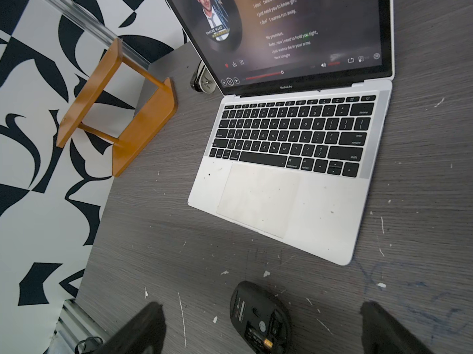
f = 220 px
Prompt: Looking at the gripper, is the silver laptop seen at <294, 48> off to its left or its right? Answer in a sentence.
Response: From the hand's current position, the silver laptop seen at <294, 48> is to the right.

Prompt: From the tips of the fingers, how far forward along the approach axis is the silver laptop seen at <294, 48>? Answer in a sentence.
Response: The remaining forward travel before the fingers are even with the silver laptop seen at <294, 48> is 276 mm.

